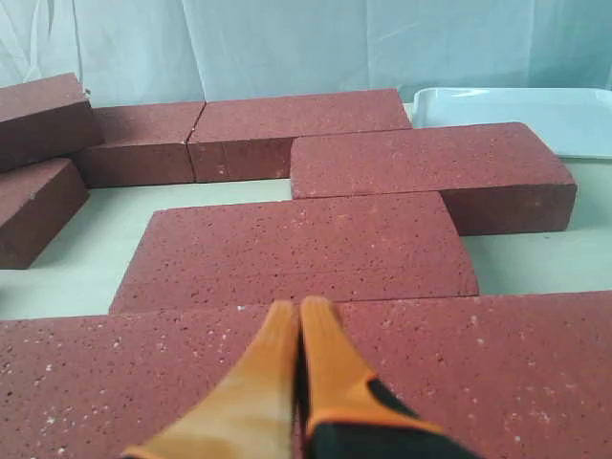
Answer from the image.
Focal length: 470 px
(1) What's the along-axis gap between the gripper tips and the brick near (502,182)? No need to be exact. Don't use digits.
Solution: Twenty-seven centimetres.
